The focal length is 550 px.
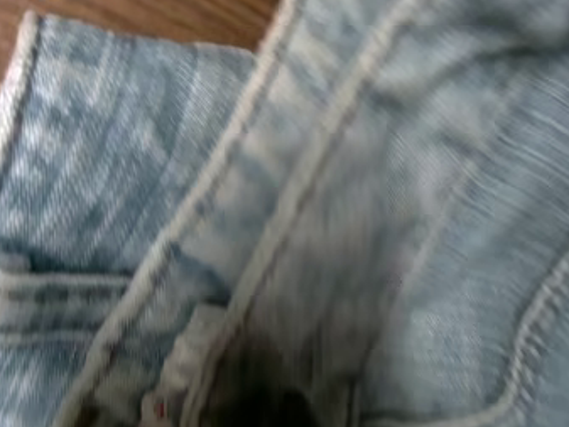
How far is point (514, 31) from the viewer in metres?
0.13

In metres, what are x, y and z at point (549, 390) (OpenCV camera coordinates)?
(0.066, 0.044, 0.136)

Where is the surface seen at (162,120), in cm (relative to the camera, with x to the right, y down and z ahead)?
(-2.2, -1.7, 10.1)

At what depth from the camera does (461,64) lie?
0.12 m

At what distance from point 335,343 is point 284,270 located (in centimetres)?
2.0

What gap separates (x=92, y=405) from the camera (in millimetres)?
96

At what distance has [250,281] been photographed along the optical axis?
10.4 cm

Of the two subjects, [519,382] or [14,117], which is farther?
[519,382]

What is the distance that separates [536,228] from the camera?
135mm

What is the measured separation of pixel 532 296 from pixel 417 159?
1.87 inches

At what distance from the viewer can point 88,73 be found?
0.320ft

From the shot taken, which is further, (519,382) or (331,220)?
(519,382)

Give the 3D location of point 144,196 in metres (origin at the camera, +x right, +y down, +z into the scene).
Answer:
(-0.025, -0.003, 0.099)

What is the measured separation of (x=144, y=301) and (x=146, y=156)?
0.03 meters

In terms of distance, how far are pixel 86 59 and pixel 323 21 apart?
0.05 meters

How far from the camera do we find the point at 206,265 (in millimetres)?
102

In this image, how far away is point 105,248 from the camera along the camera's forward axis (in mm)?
97

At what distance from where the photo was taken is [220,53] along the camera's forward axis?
107 mm

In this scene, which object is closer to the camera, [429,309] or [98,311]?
[98,311]

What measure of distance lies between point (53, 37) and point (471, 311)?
10.4 cm

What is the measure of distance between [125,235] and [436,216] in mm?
67
